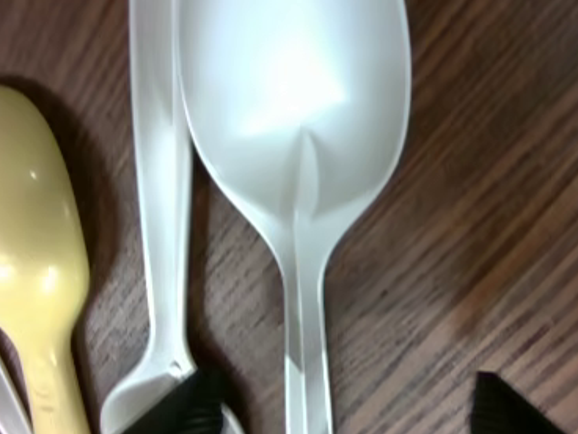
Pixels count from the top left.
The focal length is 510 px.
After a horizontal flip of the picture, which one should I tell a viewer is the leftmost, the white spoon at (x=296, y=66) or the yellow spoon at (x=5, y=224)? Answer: The white spoon
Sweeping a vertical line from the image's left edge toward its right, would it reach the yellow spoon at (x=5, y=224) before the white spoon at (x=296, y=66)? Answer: Yes
